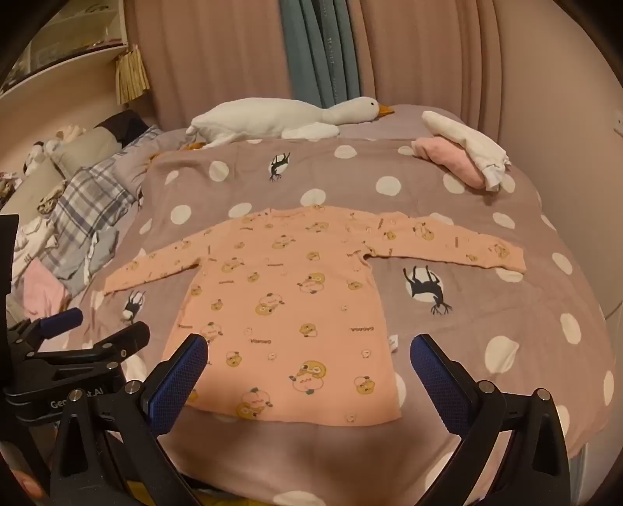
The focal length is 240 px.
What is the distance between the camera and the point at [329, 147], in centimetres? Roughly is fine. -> Depth: 66 centimetres.
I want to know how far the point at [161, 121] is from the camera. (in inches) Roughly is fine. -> It's roughly 49 inches from the lens.
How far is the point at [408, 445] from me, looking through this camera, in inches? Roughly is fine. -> 8 inches, roughly.
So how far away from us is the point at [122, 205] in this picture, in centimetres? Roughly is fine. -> Maybe 81 centimetres.
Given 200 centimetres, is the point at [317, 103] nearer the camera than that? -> yes
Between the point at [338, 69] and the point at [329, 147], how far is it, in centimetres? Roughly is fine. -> Somewhere around 78 centimetres.
